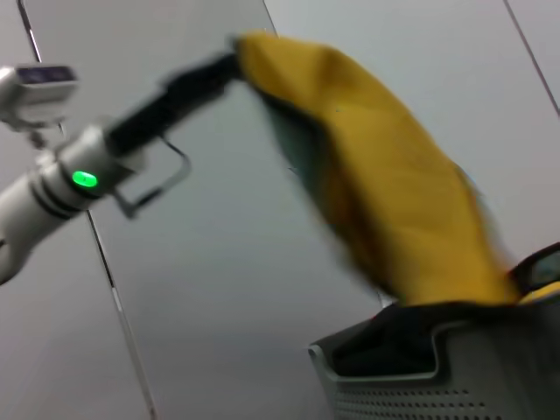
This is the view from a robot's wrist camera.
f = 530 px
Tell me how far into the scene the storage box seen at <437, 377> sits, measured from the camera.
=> 16.8 in.
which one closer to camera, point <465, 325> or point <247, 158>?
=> Point <465, 325>.
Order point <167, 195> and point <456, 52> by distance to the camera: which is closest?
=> Point <456, 52>.
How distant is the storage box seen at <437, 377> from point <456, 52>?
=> 17.3 in.
